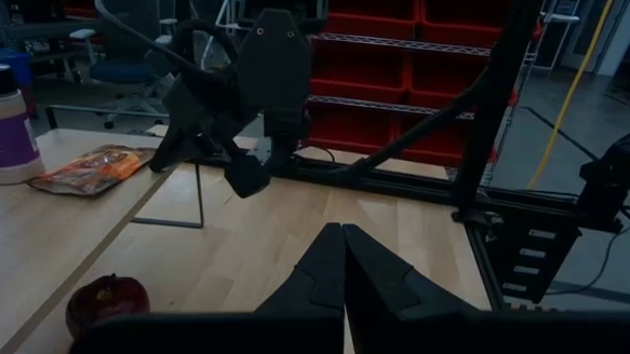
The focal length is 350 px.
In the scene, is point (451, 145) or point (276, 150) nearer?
point (276, 150)

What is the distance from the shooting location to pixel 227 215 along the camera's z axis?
0.603m

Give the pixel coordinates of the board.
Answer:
[83, 237]

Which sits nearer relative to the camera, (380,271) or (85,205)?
(380,271)

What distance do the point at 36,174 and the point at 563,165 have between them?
10.449 feet

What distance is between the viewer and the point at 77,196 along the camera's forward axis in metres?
0.338

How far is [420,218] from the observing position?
65.7 centimetres

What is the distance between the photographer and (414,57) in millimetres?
1869

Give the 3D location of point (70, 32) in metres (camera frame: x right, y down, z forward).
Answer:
(-2.065, -1.220, 2.929)

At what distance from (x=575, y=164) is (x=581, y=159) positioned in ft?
0.575

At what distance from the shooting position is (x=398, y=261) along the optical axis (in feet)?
0.261

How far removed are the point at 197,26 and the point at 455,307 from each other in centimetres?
31.7

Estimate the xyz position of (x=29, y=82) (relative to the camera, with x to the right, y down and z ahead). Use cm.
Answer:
(-226.4, -75.0, 274.0)

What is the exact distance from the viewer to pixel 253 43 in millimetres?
271

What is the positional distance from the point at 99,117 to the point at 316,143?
2290 mm

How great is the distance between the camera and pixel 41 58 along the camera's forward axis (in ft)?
10.128

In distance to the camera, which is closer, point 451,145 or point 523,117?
point 451,145

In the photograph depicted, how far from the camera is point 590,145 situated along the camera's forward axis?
10.176 feet
